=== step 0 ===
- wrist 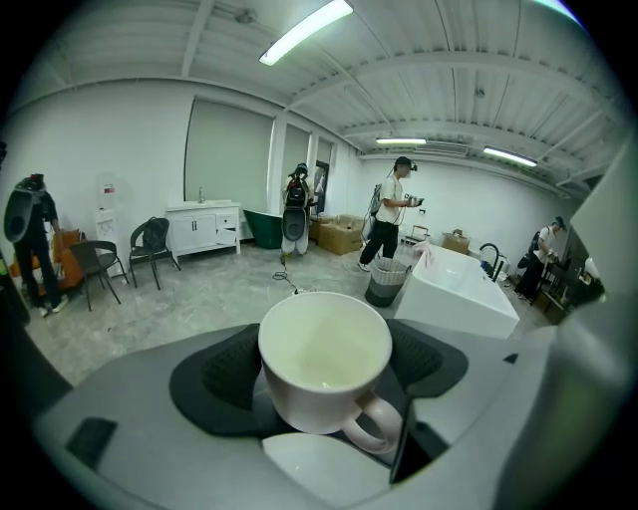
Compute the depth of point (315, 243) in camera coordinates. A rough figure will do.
323 cm
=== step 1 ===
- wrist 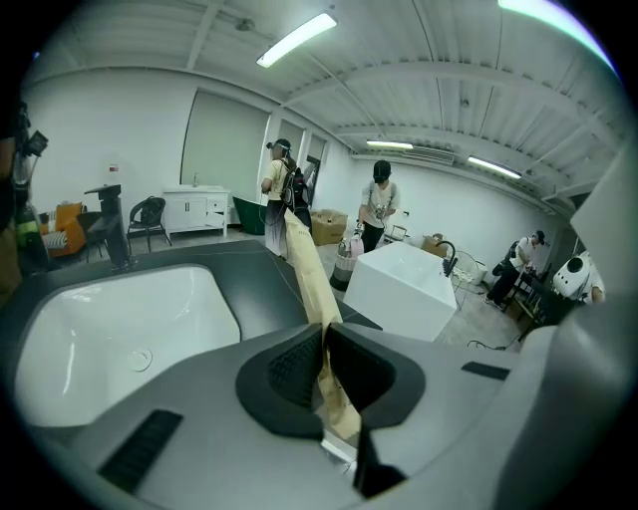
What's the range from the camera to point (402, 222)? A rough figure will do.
432 cm
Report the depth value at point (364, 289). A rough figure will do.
111 cm
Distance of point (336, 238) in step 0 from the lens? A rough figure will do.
273 cm
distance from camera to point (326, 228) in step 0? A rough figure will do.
284 cm
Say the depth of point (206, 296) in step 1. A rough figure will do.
25 cm
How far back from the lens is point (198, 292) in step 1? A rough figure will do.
26 cm
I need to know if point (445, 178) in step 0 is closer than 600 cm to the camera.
yes
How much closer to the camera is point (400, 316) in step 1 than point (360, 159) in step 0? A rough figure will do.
369 cm
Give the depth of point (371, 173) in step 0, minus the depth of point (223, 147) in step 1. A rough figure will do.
239 cm
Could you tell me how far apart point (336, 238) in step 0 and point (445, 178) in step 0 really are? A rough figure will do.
369 cm
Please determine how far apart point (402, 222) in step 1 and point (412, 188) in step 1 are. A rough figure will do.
109 cm
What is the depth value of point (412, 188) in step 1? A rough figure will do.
395 cm
